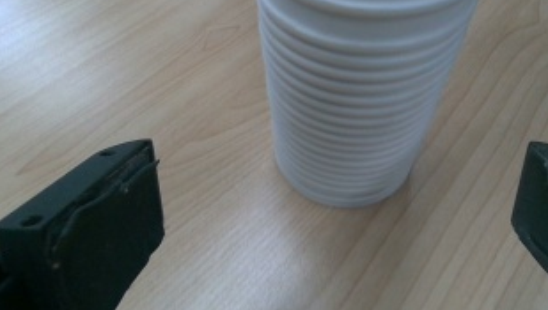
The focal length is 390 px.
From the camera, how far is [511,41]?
243 mm

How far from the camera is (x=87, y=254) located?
7.3 cm

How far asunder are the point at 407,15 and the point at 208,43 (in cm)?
18.4

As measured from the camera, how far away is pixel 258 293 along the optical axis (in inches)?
6.53

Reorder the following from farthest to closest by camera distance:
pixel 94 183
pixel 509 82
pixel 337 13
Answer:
pixel 509 82, pixel 337 13, pixel 94 183

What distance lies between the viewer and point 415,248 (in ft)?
0.556

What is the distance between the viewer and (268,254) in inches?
6.90

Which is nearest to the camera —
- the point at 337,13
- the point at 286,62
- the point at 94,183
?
the point at 94,183

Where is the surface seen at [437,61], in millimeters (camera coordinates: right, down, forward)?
(51, -30, 117)

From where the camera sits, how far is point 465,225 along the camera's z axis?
0.569 feet

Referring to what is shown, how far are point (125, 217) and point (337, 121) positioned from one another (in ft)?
0.251

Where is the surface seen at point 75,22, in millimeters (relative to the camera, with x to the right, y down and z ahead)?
(-137, -93, 284)

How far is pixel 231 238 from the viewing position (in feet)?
0.596

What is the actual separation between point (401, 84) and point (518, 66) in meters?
0.165

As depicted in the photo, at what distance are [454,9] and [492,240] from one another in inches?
4.51

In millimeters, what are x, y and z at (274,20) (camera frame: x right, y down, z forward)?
(0, -41, 117)

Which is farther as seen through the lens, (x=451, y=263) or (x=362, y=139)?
(x=451, y=263)

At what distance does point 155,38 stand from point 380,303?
0.717ft

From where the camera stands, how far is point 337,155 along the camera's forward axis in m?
0.150

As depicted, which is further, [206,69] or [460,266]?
[206,69]

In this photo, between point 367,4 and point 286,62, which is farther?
point 286,62

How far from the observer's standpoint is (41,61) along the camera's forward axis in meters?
0.263

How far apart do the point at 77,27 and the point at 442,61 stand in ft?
0.837
